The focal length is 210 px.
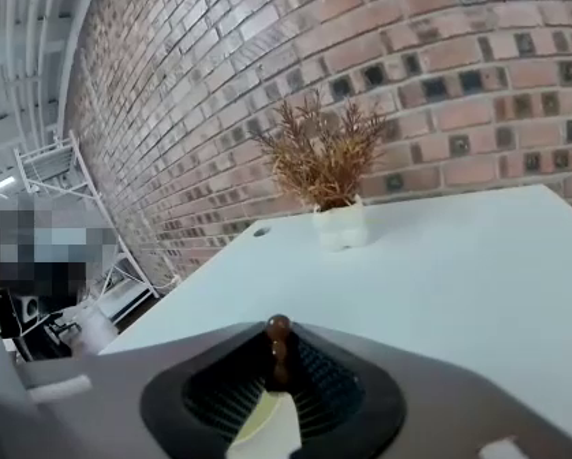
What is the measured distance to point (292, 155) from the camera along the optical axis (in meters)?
0.311

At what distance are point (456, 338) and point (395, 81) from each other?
1.486 ft

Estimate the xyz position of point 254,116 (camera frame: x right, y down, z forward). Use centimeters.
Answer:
(-8.7, -31.7, 53.2)

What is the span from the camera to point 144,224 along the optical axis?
132.0 centimetres

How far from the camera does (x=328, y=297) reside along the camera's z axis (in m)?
0.283

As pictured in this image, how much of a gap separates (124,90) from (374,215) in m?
1.223

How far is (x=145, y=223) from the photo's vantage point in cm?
129.1

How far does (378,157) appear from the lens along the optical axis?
441 mm

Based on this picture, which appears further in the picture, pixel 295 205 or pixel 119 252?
pixel 119 252

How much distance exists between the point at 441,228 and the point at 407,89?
286 millimetres

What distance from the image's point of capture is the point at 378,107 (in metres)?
0.385

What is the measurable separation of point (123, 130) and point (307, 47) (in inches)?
43.12

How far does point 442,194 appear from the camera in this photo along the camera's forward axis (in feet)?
1.335

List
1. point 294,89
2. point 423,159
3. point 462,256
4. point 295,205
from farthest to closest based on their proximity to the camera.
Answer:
point 295,205 > point 294,89 > point 423,159 > point 462,256

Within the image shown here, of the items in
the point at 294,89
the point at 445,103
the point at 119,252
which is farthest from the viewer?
the point at 119,252

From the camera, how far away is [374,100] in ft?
1.253

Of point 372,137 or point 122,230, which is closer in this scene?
point 372,137

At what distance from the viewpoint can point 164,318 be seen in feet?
1.173

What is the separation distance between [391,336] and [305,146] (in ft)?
0.881

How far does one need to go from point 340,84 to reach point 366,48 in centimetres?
9.5

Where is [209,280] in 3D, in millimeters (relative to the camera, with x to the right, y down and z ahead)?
(-171, 116, 441)

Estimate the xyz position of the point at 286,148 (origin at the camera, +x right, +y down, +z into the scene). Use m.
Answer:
(0.000, -0.130, 0.317)

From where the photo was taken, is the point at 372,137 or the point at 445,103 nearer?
the point at 372,137
